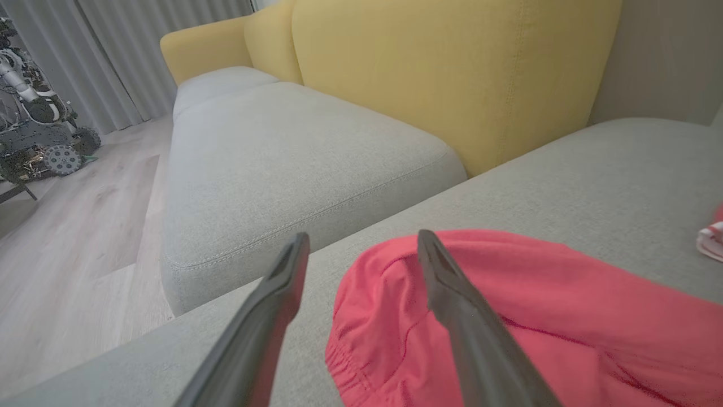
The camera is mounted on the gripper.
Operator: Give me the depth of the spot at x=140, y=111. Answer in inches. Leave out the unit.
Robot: 105.0
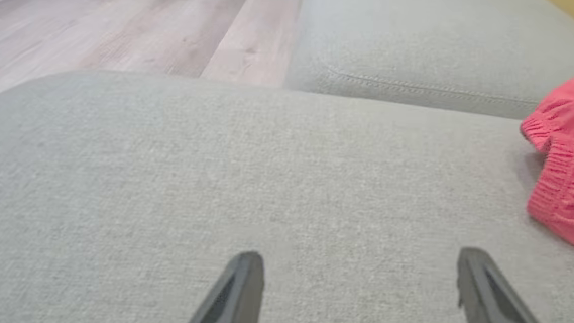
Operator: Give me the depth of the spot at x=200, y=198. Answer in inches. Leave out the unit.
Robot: 11.5
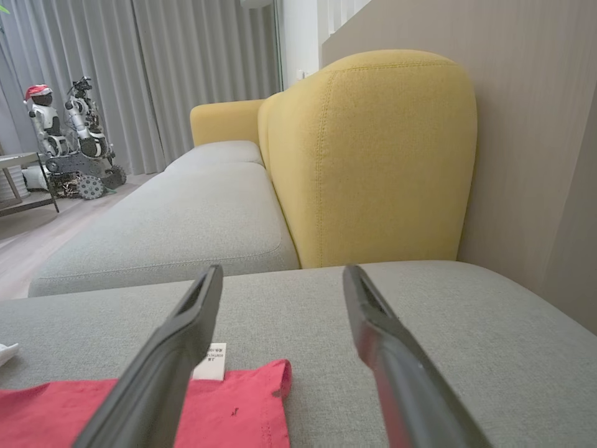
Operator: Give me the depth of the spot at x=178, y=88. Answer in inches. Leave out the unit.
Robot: 130.6
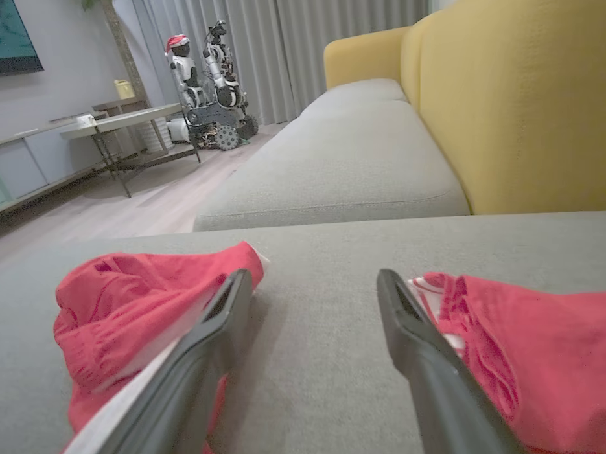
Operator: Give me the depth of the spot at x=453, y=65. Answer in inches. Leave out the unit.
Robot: 29.6
